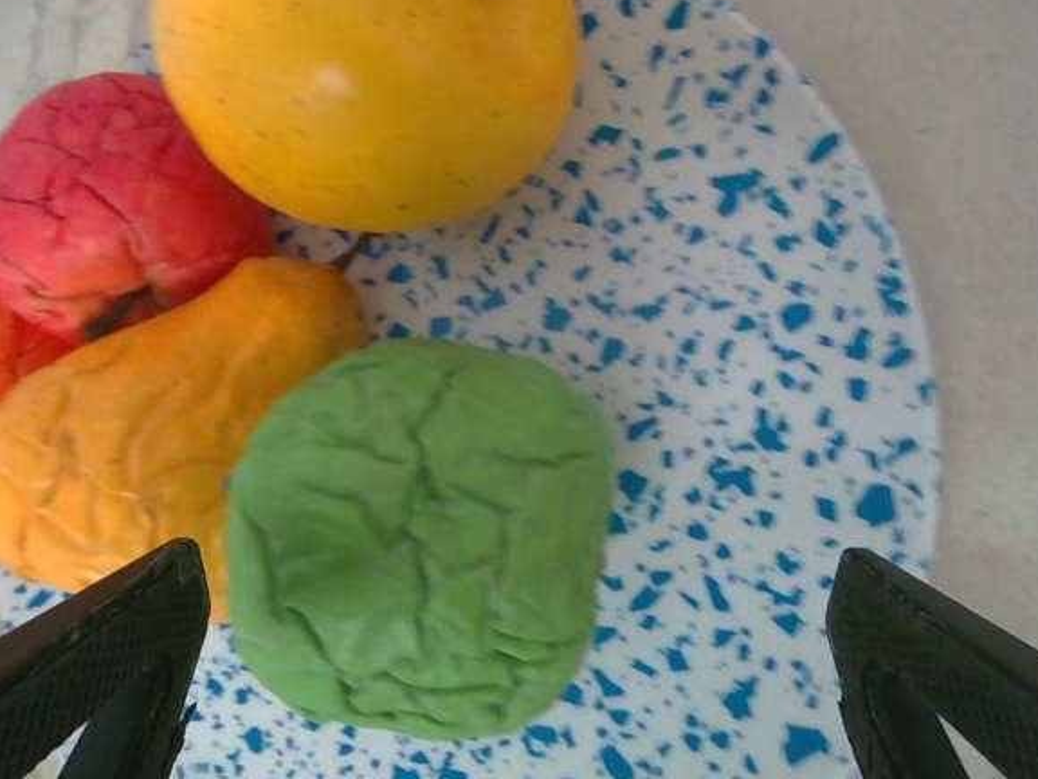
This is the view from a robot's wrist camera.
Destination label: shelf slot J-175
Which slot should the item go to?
It should go to shelf slot J-175.
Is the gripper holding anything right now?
No, the gripper does not appear to be holding anything.
Determine the distance from the yellow fruit at (364,58) to the orange pear-shaped fruit at (121,437). (Unit: mm)
My estimate is 80 mm.
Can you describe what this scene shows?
Several colourful items that look like fruit or vegetables, some of them wrinkled, sit on a white plate with blue specks. The plate rests on a pale surface. Two dark gripper fingers reach in from the lower corners.
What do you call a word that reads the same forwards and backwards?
It is called a palindrome.
What would you say the width of the green fruit at (418,532) is? (Unit: mm)
Roughly 58 mm.
The green fruit at (418,532) is how far from the camera? (Unit: mm)
Maybe 98 mm.
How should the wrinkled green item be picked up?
Grip it gently around its sides.
